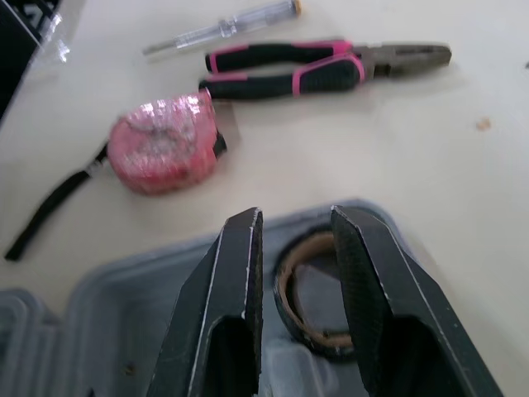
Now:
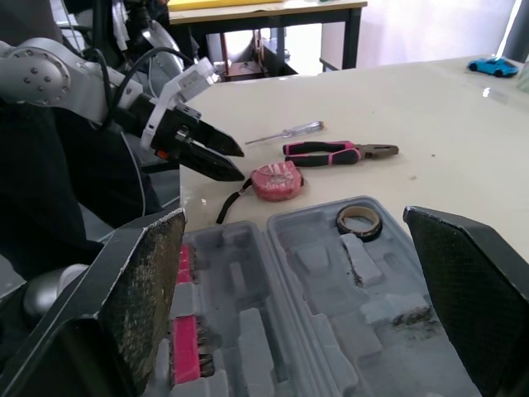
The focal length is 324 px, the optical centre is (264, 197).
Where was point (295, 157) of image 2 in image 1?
[219, 82]
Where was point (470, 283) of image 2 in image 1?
on the gripper
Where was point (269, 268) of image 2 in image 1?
out of view
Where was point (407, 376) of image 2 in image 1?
out of view
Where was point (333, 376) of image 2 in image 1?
out of view
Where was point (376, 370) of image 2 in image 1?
out of view
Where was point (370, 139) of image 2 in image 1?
[394, 31]
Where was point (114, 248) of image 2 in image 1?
on the gripper
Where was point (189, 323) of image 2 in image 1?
out of view
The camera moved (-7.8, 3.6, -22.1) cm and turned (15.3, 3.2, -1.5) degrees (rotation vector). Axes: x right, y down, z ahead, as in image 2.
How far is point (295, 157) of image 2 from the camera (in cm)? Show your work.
Match in image 1: (219, 82)
Lens distortion: small
With the camera's turn undone = (219, 82) rotated by (-15.3, -3.2, 1.5) degrees = (205, 171)
Shift in x = 205 − 295 = -90 px
Pixels from centre = 205 − 264 = -59 px
Depth = (focal length × move right − pixels from centre × move ahead) / shift = (324 × (-7.8) − (-59) × (-22.1)) / (-90) = (-2527.2 − 1303.9) / (-90) = -3831.1 / (-90) = 42.6 cm
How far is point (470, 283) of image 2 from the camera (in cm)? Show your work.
Match in image 1: it moves with the camera, so can't triangulate
Estimated depth ≈ 7.0 cm
